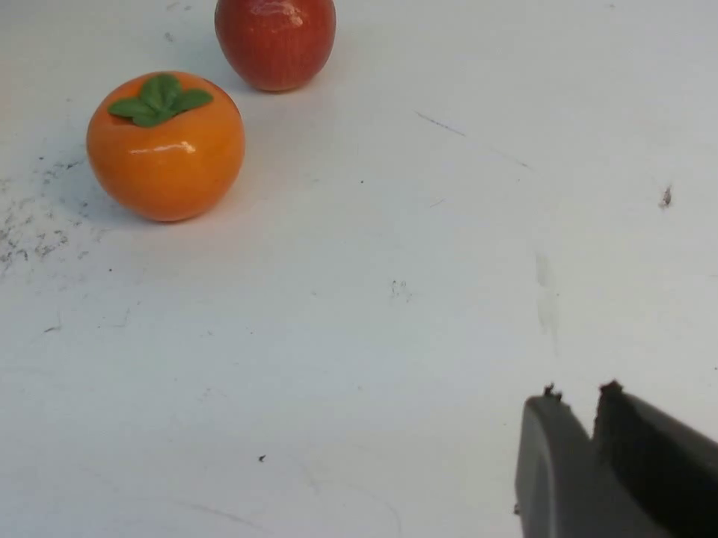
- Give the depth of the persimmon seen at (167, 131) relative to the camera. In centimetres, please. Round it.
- Depth: 33 centimeters.
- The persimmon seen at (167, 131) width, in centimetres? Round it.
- 8 centimeters
